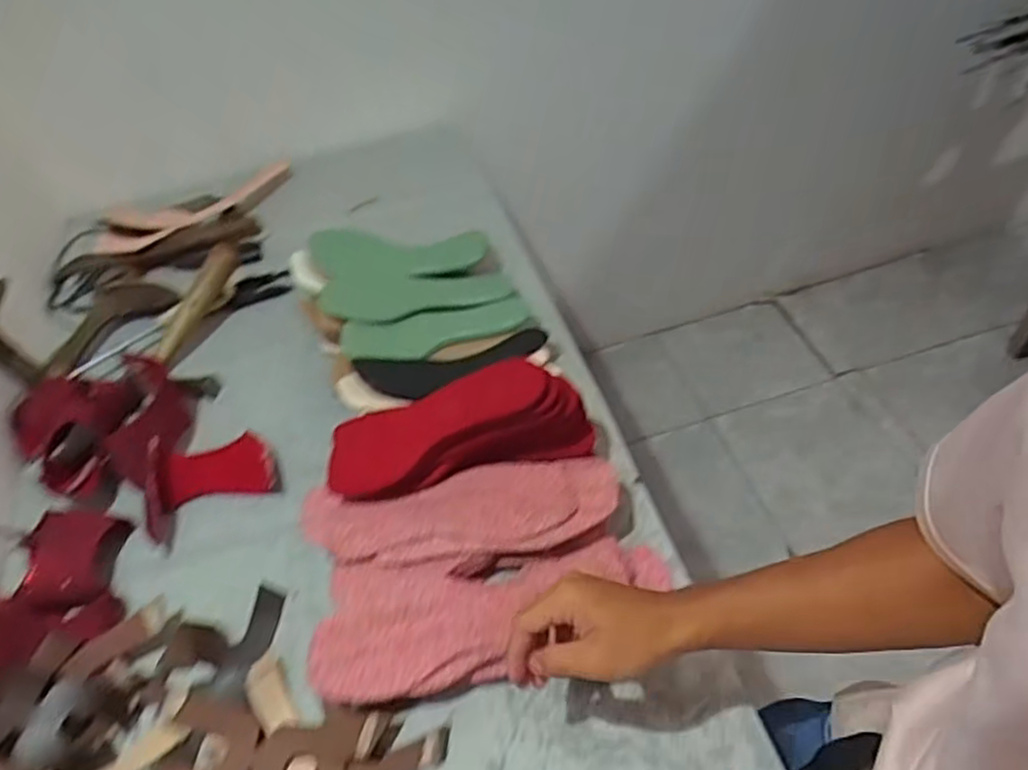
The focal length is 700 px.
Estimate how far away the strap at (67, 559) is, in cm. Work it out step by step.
Opposite edges: (18, 542), (125, 542)
Actual size ≈ 10.8 cm
Apparent size = 125 − 18 = 107 px
Depth = focal length × actual size / apparent size = 700 × 10.8 / 107 = 70.7 cm
